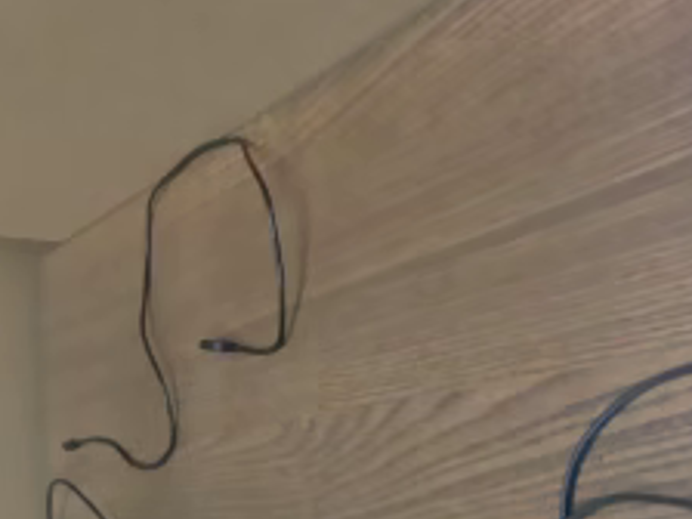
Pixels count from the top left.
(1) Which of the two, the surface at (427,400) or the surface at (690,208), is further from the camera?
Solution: the surface at (427,400)
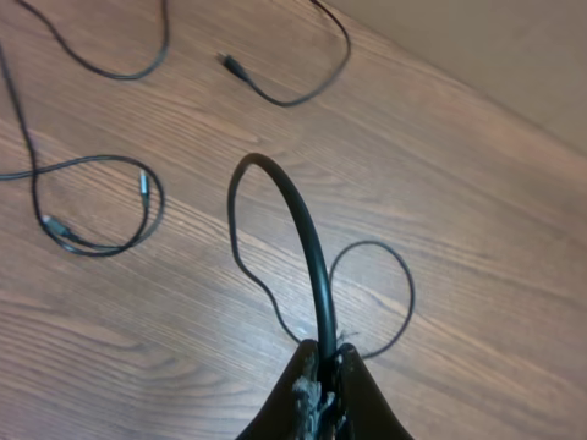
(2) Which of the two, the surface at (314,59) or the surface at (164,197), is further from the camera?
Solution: the surface at (314,59)
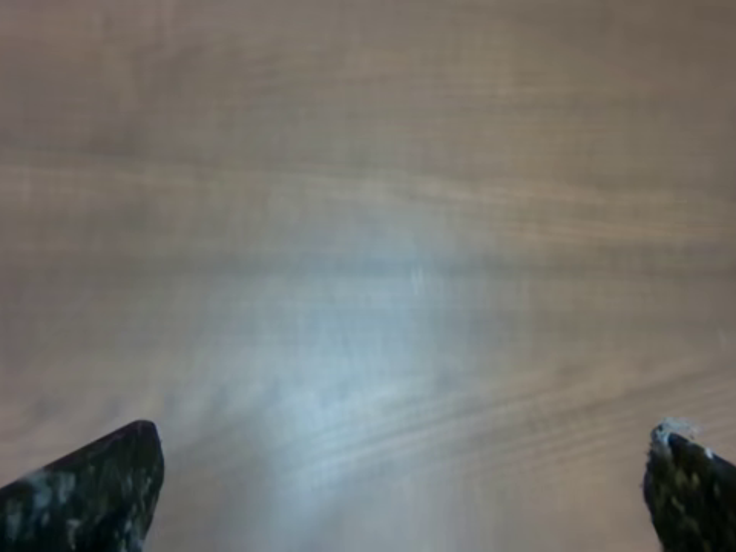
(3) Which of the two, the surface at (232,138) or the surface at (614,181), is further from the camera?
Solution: the surface at (614,181)
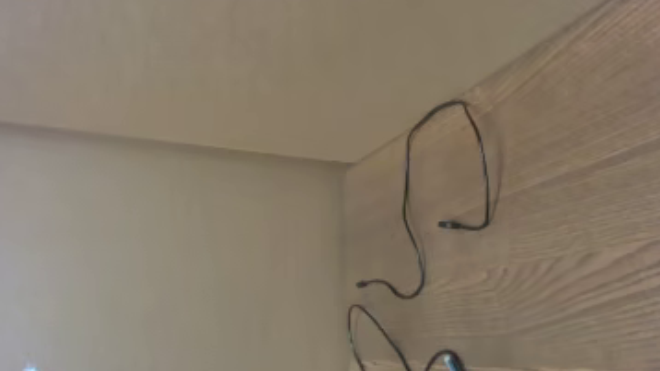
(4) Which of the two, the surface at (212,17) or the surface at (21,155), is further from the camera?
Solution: the surface at (21,155)
